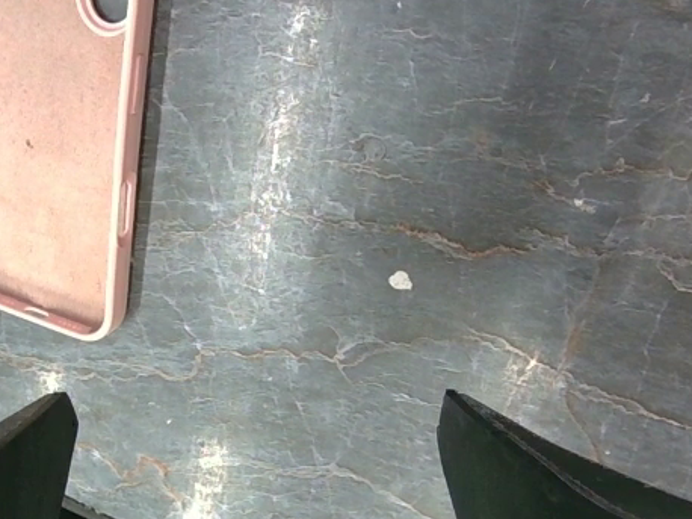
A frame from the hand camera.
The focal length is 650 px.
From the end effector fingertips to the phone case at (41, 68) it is 14.8 cm.
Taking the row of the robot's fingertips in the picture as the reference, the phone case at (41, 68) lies above it.
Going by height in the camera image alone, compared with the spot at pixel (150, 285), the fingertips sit lower.
